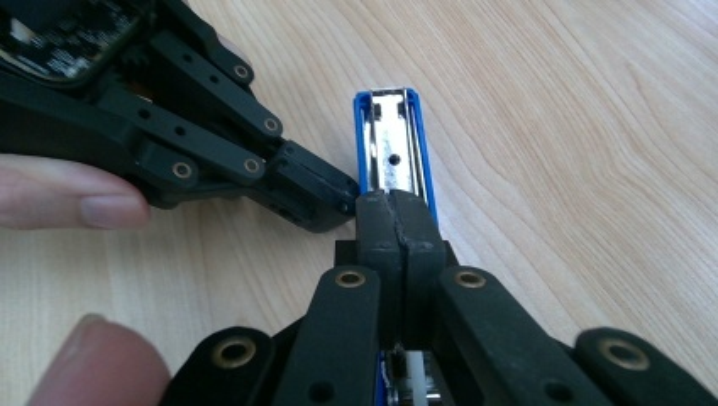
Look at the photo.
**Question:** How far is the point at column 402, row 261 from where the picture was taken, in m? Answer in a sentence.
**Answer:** Looking through the camera, the point at column 402, row 261 is about 0.079 metres away.

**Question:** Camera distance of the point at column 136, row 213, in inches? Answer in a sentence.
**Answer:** Along the camera's viewing axis, the point at column 136, row 213 is 4.2 inches out.

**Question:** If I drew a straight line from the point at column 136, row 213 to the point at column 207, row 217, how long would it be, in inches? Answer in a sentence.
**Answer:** As the crow flies, the point at column 136, row 213 to the point at column 207, row 217 is 2.3 inches.

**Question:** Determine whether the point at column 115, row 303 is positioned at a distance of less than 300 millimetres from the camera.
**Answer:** Yes.

